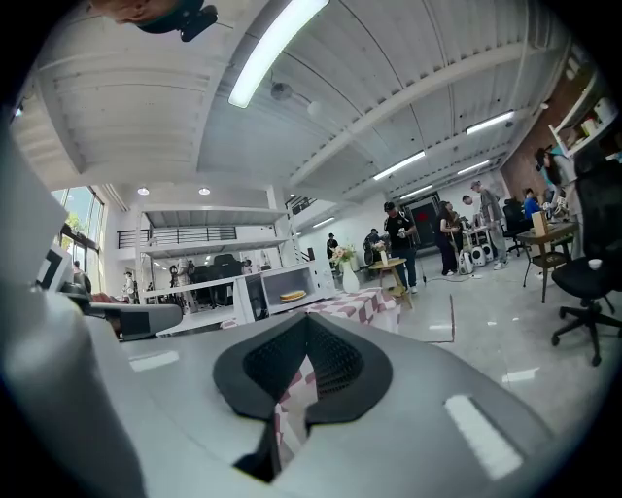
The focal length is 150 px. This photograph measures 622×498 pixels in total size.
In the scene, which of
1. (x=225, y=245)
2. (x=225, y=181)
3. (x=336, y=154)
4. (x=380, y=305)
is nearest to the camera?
(x=380, y=305)

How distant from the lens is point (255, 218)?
2.146 meters

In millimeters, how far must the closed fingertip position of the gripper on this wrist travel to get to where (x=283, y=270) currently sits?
731

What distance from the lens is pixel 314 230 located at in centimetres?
542.5

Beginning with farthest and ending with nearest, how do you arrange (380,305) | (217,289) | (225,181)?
(225,181)
(217,289)
(380,305)

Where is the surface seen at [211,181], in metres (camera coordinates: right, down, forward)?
(-1.627, -0.980, 2.035)

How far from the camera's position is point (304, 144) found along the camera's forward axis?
219.7 centimetres

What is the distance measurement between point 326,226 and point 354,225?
1.018m

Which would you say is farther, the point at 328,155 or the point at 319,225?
the point at 319,225

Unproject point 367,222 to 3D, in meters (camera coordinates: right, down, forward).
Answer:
(1.791, -0.605, 4.438)

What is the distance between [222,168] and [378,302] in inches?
113.34

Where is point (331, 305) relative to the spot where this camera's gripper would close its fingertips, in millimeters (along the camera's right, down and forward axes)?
(116, 285, 622)

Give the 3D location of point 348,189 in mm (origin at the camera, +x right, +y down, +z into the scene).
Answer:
(1101, -1540, 4124)

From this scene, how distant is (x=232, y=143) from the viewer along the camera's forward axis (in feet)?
5.864

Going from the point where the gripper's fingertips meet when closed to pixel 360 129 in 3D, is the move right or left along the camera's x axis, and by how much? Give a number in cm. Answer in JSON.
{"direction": "right", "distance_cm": 72.5}

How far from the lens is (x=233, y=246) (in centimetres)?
175.3

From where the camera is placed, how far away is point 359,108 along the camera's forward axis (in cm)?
160.1

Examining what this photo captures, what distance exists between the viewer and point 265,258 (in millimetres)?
4784

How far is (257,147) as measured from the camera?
201.1 cm

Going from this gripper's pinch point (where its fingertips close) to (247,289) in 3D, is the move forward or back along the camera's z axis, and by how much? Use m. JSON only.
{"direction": "forward", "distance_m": 0.316}

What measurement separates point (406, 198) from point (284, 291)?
5.448m

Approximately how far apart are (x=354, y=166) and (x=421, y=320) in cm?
313.9

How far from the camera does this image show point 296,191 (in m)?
3.203

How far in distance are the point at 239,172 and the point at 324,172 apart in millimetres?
1763

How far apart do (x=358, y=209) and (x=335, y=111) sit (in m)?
3.331

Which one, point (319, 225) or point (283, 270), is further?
point (319, 225)

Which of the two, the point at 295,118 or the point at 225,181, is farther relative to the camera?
the point at 225,181
